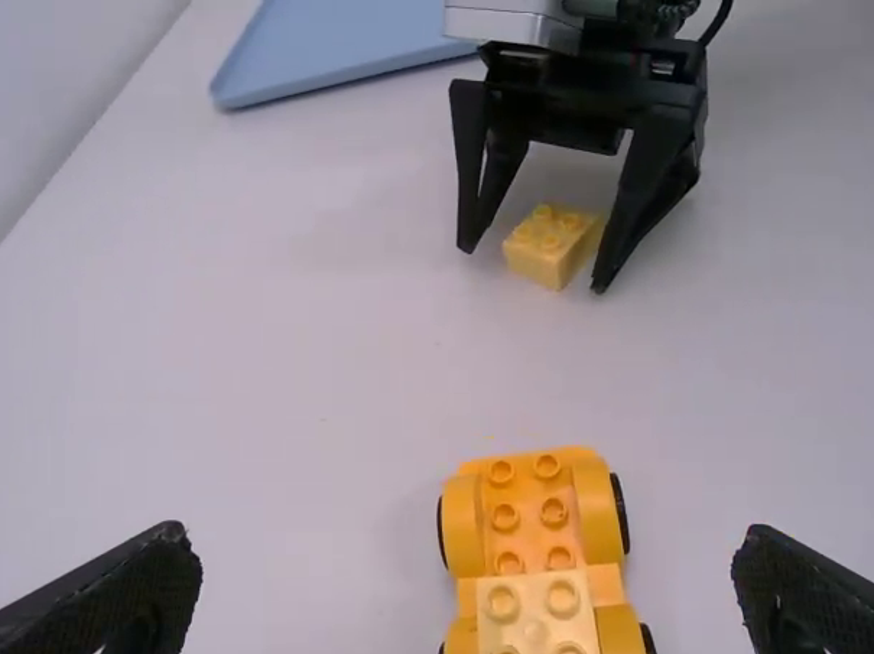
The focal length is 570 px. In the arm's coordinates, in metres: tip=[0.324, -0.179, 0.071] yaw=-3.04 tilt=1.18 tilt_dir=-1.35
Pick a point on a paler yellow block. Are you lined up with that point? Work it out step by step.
Paler yellow block: pixel (538, 633)
Going straight down, the gripper lands at: (540, 651)
Gap right in the image ≈ 0.000 m
Gap up in the image ≈ 0.004 m
Image right, in the arm's axes = (cos(yaw), sin(yaw)) = (cos(-3.04), sin(-3.04)) = (-0.995, -0.101)
Image up, in the arm's axes = (-sin(yaw), cos(yaw)) = (0.101, -0.995)
Move = gap right × image right + gap up × image up = 0.000 × (-0.995, -0.101) + 0.004 × (0.101, -0.995) = (0.000, -0.004) m
New position = tip + move = (0.324, -0.179) + (0.000, -0.004) = (0.324, -0.183) m
Distance to move = √(0.000² + (-0.004)²) = 0.004 m
Lined up (within 0.02 m)? 0.004 < 0.02, so yes
